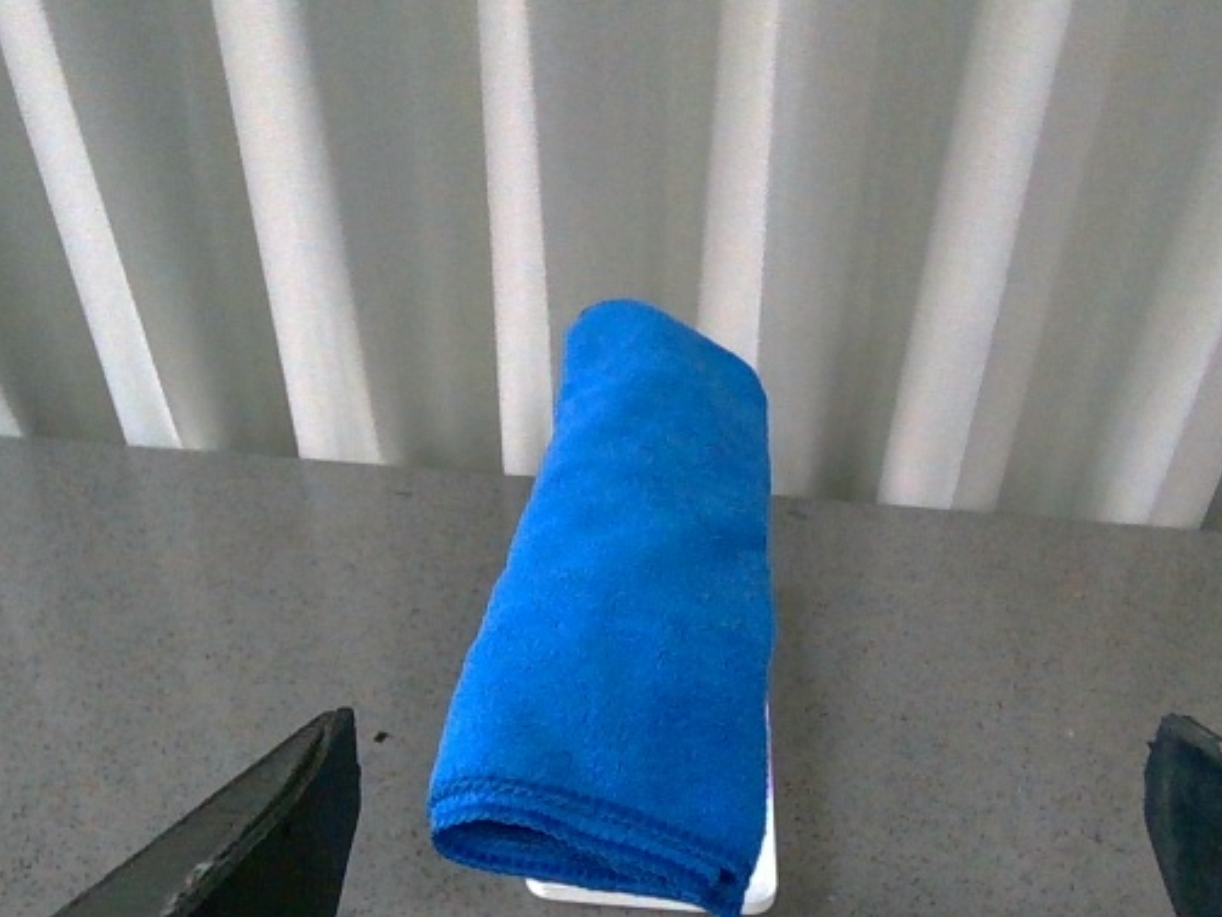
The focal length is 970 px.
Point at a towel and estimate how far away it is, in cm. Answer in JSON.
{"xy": [600, 762], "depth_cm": 28.1}
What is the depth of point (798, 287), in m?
0.636
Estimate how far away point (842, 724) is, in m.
0.512
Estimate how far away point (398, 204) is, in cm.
65.1
